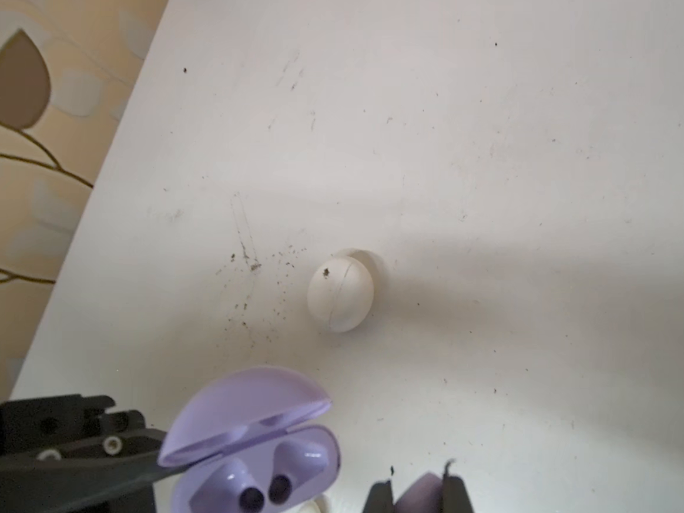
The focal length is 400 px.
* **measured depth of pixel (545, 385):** 0.191m
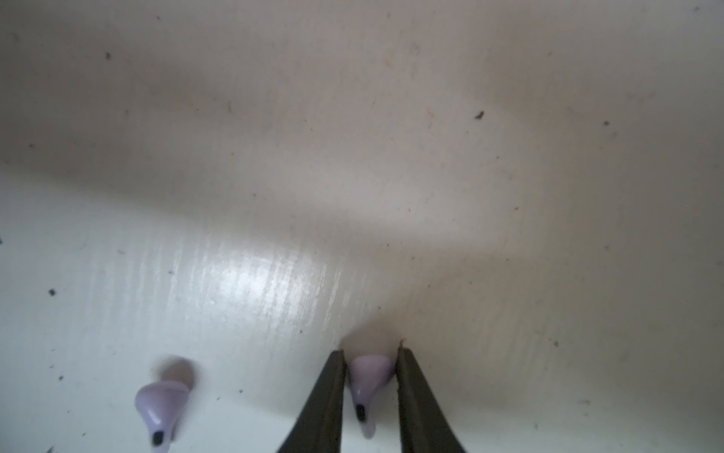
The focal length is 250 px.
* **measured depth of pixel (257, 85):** 0.083m
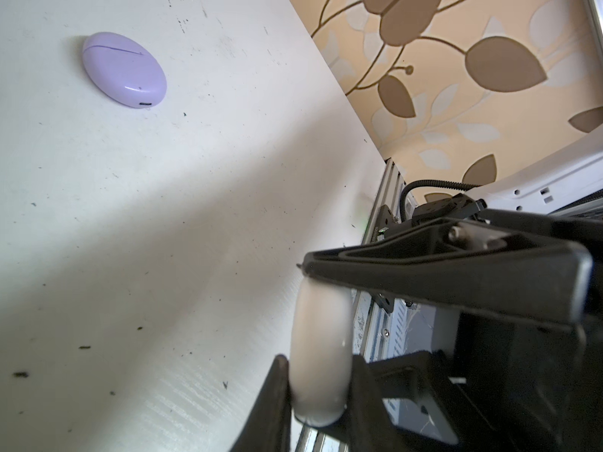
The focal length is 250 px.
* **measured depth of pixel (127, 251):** 0.167m
